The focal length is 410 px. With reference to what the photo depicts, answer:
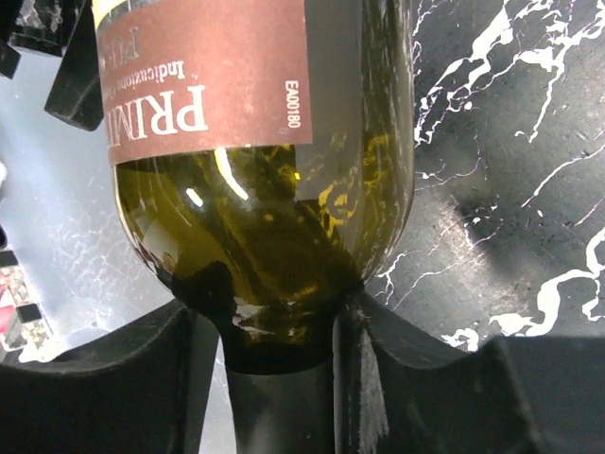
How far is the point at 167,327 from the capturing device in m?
0.091

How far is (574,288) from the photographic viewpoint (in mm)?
242

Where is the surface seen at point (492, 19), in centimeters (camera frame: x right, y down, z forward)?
(11.5, -12.6, 24.9)

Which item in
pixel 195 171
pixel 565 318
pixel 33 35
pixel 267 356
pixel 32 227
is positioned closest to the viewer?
pixel 195 171

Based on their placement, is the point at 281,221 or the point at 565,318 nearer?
the point at 281,221

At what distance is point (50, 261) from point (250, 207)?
0.654m

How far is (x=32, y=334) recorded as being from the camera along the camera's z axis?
0.666 metres

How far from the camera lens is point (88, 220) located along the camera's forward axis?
0.538 metres

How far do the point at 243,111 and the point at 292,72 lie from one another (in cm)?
1.2

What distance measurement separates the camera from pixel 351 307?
10.5cm

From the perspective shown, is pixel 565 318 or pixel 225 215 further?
pixel 565 318

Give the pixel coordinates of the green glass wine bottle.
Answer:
(273,227)

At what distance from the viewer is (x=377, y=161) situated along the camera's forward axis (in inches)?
3.72

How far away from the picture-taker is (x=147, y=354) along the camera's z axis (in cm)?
7.4

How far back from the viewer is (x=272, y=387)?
10.6 centimetres

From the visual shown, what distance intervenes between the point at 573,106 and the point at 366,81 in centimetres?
20.2

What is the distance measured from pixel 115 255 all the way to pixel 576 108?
1.610 feet

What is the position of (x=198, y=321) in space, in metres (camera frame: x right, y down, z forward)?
(-0.027, 0.024, 0.105)
